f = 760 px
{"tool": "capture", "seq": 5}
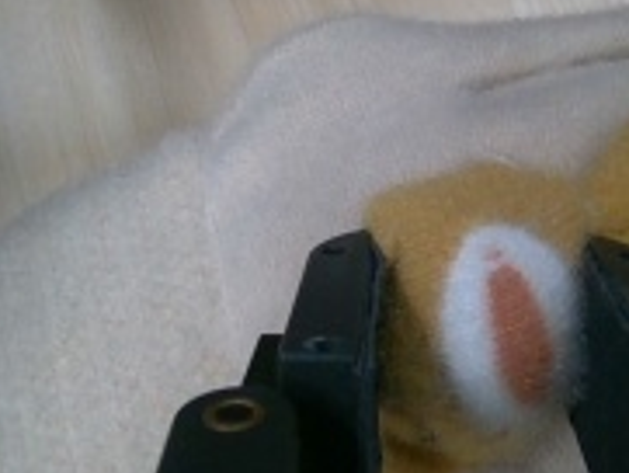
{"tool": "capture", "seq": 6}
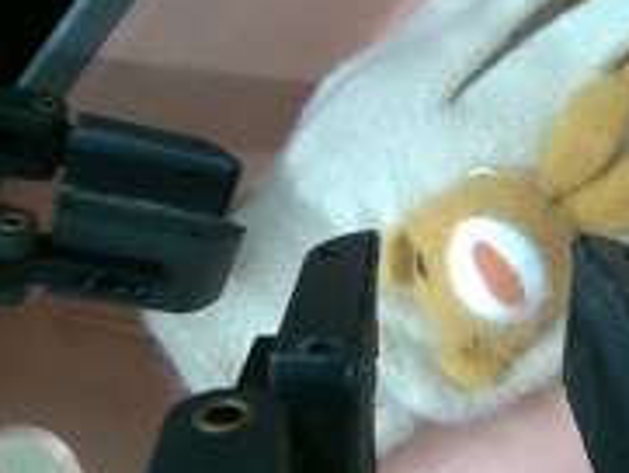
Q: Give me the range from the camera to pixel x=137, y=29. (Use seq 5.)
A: 22 centimeters
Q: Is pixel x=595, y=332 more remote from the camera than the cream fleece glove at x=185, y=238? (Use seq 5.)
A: no
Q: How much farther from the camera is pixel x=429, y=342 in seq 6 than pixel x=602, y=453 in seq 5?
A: 10 centimeters
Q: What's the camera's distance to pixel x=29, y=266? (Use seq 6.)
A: 16 centimeters
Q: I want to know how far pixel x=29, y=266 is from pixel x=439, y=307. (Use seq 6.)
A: 9 centimeters
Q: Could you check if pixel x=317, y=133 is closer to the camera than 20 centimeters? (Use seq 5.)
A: yes
